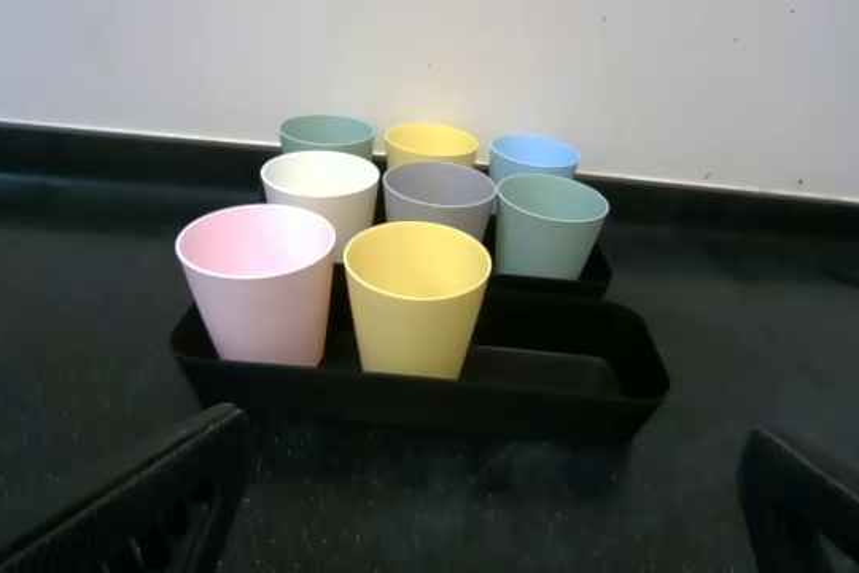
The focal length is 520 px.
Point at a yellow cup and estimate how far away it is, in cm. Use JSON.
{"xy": [417, 263], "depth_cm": 29.5}
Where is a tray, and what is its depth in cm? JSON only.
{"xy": [530, 355], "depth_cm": 33.6}
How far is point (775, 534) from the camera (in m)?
0.077
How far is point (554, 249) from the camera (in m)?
0.328
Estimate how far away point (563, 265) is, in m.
0.336
